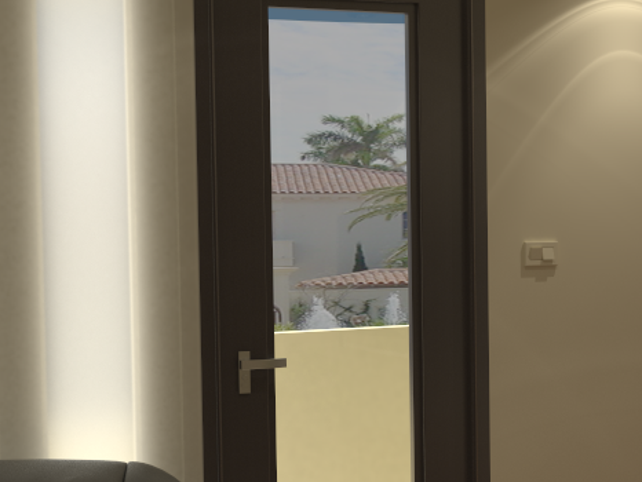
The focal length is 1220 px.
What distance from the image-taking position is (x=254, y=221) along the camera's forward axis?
3783 millimetres

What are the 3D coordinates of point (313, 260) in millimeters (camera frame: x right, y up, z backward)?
(-26, -64, -3901)

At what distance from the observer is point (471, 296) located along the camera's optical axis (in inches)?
161

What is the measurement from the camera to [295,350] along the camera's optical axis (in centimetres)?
387

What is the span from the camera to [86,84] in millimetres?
3519

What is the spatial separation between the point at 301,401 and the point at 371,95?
3.30 ft

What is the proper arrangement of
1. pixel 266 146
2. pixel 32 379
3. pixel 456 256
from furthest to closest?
pixel 456 256, pixel 266 146, pixel 32 379

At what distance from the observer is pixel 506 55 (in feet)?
13.6

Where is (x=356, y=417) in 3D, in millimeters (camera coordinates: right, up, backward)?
(112, -572, -3957)

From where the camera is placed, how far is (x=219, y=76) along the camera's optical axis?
374cm

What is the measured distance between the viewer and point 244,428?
3.76 metres

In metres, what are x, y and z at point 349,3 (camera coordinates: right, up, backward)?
(0.08, 0.75, -3.95)

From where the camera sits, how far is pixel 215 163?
3.71 meters

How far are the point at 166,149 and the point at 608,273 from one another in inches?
64.3

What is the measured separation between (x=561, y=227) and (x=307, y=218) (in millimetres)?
909

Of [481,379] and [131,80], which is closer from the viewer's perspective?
[131,80]

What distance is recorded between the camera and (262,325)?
3788 millimetres

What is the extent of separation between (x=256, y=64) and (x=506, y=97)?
0.88 metres

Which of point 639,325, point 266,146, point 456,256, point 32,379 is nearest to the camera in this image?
point 32,379

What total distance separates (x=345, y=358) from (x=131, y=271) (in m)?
0.79

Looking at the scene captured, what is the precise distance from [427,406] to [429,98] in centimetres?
100

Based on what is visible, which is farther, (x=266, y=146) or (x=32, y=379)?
(x=266, y=146)
